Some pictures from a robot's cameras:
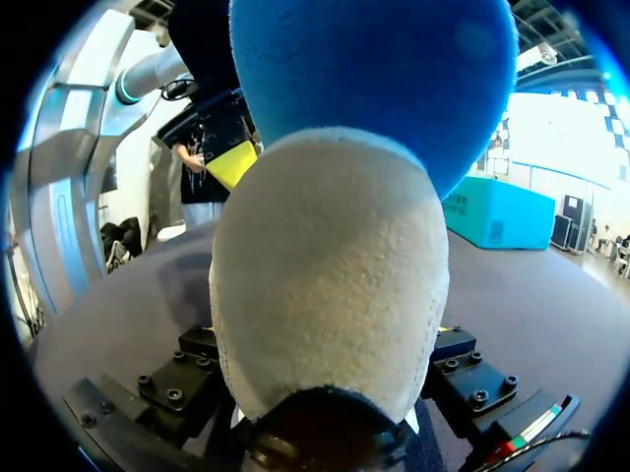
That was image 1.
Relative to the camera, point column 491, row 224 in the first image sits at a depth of 31.5 cm.
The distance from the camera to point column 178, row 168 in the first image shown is 203.4 cm.
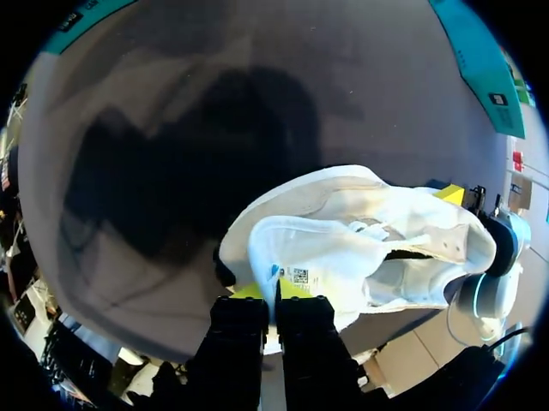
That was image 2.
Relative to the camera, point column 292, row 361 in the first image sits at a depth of 4.3 cm.
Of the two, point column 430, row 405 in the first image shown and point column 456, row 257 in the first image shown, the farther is point column 456, row 257 in the first image shown.
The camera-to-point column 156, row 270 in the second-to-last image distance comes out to 21.9 cm.
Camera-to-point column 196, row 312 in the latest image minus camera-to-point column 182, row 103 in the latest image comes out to 6.8 cm.
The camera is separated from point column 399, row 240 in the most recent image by 15.6 cm.
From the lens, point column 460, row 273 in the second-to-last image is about 24.3 cm away.
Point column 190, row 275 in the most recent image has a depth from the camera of 16.9 cm.
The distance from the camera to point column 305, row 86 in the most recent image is 12.6 cm.
